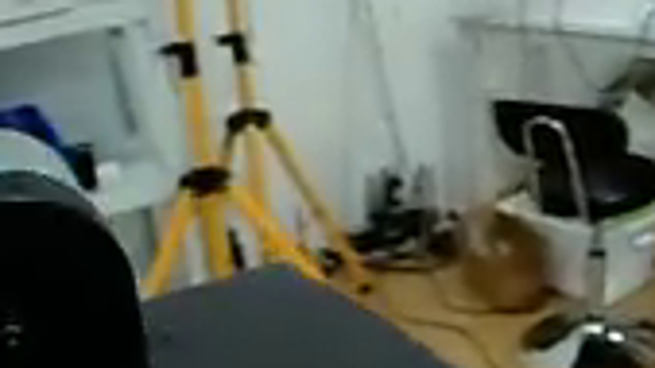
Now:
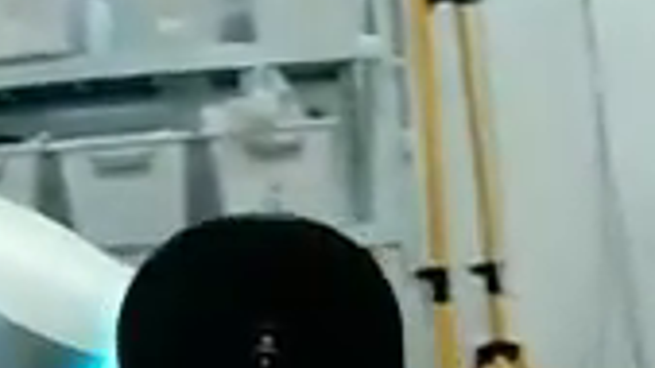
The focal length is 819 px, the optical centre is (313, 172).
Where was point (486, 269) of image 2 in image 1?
[233, 39]
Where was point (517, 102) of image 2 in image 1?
out of view
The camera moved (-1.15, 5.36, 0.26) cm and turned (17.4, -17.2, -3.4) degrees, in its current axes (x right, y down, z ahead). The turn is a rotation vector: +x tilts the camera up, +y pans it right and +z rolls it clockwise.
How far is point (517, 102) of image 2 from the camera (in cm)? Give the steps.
In image 1: out of view, so can't triangulate
Estimated depth: about 239.4 cm
